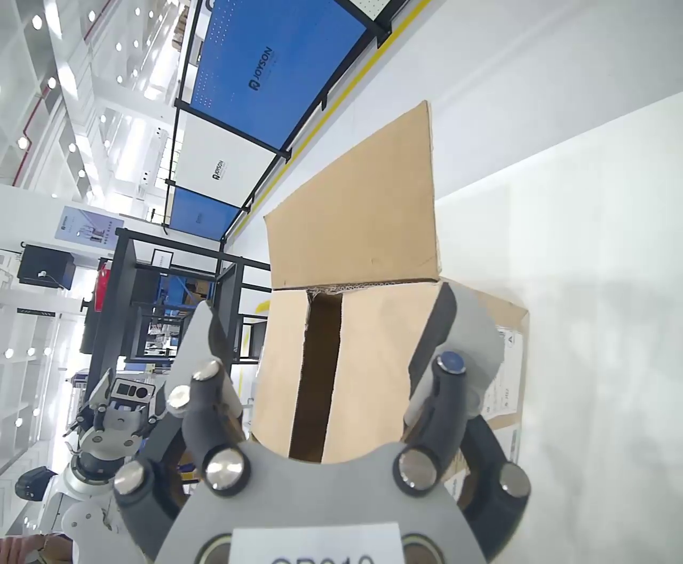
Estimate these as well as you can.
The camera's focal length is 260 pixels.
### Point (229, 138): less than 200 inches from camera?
Yes

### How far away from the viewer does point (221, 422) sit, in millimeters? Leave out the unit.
69

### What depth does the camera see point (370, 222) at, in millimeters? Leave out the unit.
225

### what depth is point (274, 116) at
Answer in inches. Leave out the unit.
93.4

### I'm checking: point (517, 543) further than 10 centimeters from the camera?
Yes

